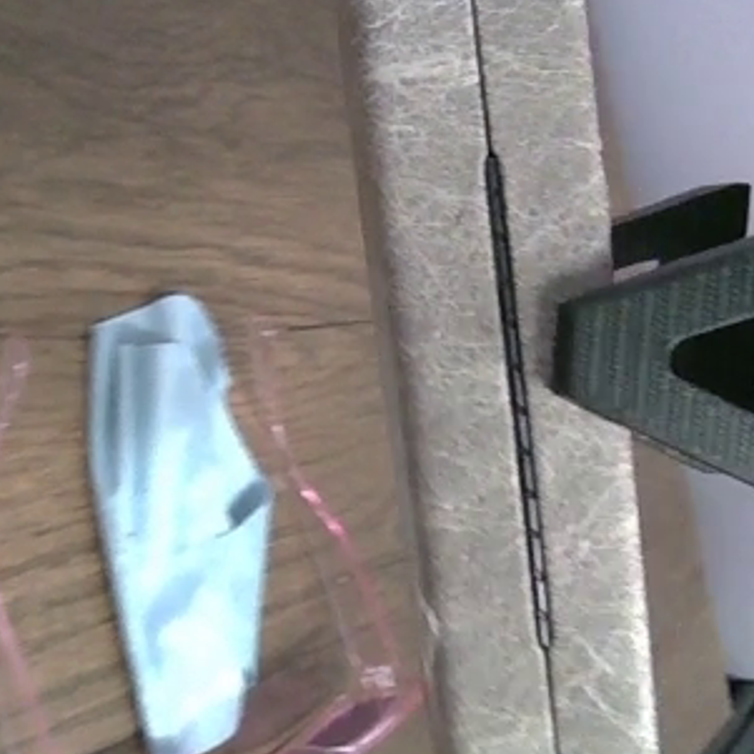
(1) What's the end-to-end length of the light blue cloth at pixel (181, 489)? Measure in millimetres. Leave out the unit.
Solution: 147
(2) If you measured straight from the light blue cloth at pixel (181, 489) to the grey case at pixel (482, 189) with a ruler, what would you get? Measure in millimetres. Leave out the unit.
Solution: 207
